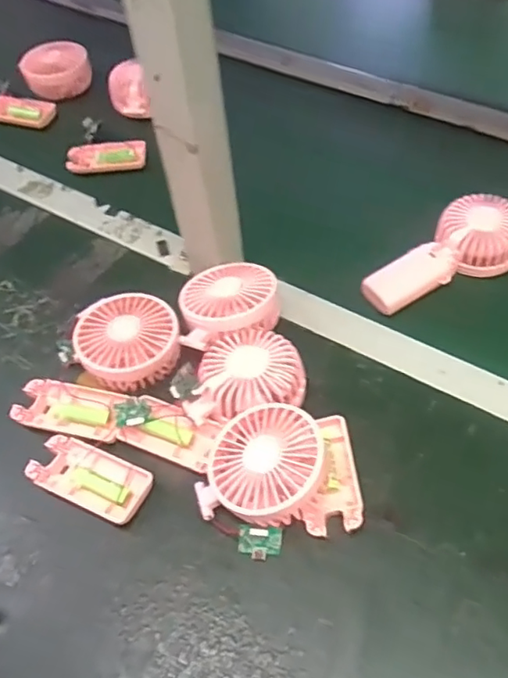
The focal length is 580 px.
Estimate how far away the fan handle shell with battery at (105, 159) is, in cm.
73.6
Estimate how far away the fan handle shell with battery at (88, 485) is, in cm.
45.0
